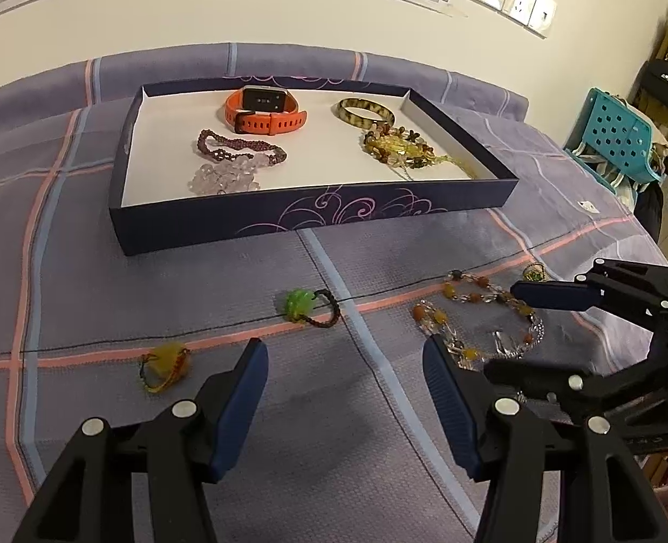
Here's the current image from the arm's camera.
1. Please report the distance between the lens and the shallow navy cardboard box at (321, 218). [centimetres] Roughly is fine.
roughly 19 cm
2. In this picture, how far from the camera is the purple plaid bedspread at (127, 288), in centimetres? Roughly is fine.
roughly 14 cm
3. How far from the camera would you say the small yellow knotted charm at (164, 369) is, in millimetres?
roughly 116 mm
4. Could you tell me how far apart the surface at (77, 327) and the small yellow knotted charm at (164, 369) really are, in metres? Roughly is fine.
roughly 0.05 m
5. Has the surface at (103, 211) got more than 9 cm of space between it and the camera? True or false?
true
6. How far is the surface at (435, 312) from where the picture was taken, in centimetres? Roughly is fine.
roughly 17 cm
